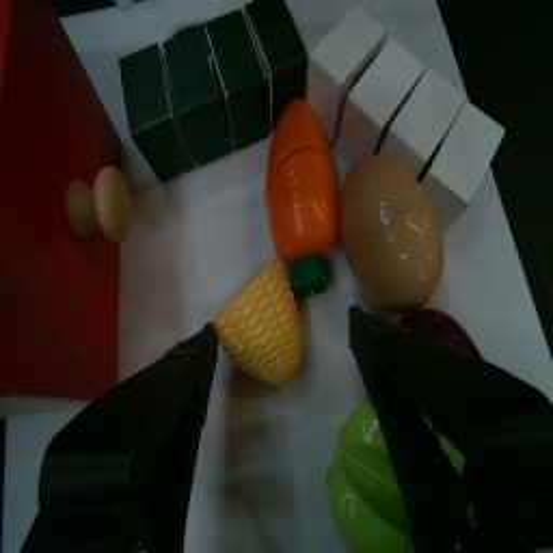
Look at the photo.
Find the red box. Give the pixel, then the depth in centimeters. (44,217), 11.3 cm
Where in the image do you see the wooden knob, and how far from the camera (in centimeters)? (96,206), 12.5 cm
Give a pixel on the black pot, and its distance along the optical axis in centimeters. I can't answer that: there isn't a black pot in the photo.
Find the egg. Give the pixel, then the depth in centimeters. (396,234), 13.5 cm
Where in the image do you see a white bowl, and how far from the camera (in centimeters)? This photo doesn't show any white bowl.
